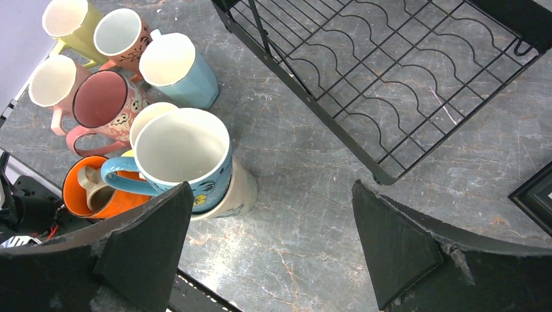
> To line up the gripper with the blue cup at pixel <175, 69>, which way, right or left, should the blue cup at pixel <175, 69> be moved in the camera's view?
right
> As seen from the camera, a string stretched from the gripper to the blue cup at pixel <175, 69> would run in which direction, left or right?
left
